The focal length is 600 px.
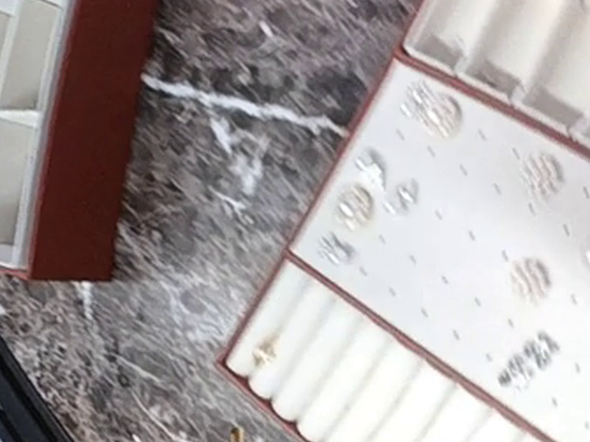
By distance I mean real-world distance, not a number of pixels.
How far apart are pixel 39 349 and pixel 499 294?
276 millimetres

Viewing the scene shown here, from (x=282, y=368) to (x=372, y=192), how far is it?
0.080 m

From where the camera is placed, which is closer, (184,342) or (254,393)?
(254,393)

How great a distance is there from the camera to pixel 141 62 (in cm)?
32.0

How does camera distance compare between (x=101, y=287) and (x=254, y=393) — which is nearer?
(x=254, y=393)

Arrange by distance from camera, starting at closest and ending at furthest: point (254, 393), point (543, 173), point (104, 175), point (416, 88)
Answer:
point (543, 173) < point (416, 88) < point (254, 393) < point (104, 175)

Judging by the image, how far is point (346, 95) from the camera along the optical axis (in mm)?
263

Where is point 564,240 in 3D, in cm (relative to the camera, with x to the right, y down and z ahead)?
(9.3, 0.7, 19.4)

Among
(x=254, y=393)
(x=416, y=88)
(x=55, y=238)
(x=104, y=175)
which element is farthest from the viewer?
(x=104, y=175)

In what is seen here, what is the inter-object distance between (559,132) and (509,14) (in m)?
0.052

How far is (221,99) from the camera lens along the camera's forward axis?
0.296m

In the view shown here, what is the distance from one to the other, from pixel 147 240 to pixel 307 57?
12.6cm

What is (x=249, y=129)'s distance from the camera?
0.286 meters

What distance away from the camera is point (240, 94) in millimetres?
290

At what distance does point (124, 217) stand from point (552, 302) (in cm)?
22.3

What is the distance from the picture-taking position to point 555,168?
0.646 feet

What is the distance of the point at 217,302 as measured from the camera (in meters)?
0.286

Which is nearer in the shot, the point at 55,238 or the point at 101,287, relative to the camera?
the point at 55,238

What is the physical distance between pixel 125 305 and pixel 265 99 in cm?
13.3

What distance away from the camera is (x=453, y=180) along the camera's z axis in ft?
0.706

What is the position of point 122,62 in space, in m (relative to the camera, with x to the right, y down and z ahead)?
(-0.092, -0.085, 0.307)

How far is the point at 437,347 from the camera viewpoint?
212mm

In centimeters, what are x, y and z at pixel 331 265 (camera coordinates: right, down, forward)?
(1.4, 1.7, 23.5)
